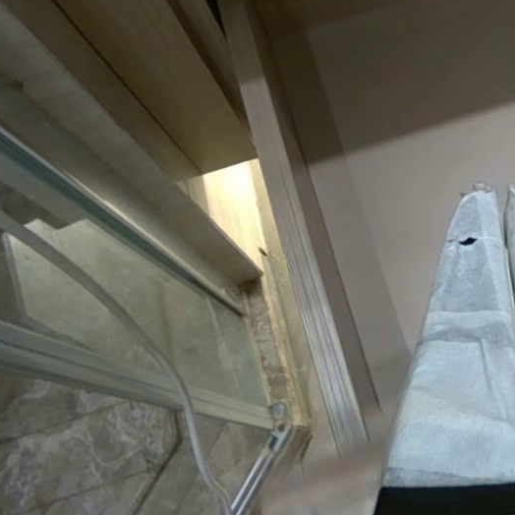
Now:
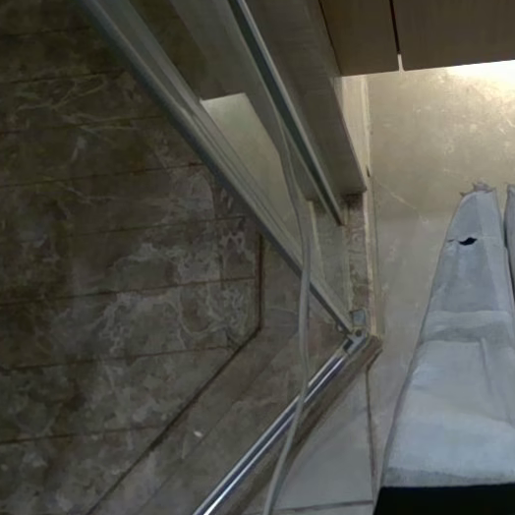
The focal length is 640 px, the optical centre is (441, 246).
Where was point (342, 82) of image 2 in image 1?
[203, 179]
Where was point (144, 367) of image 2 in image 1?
[62, 512]
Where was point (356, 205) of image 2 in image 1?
[255, 292]
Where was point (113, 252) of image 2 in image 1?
[6, 393]
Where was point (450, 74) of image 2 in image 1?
hidden
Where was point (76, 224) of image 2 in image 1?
out of view
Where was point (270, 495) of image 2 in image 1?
out of view
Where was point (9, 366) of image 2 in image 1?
out of view
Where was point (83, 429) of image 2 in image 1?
out of view
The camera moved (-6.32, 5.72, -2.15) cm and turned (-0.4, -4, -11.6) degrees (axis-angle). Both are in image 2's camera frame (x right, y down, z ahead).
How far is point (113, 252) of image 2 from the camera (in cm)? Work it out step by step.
Same point in image 1: (6, 393)
Lens distortion: small
With the camera's turn undone = (6, 393) rotated by (0.4, 4, 11.6) degrees = (50, 300)
Disparity in x = 50 - 113 = -63 px
Pixels from centre = 50 - 441 = -391 px
Depth = (focal length · move right - pixels from centre · move ahead) / disparity = (640 · (-6.32) - (-391) · (-2.15)) / (-63) = (-4044.8 - 840.65) / (-63) = -4885.45 / (-63) = 77.5 cm
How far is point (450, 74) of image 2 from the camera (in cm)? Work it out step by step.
Same point in image 1: hidden, so can't triangulate
Depth ≈ 87.4 cm
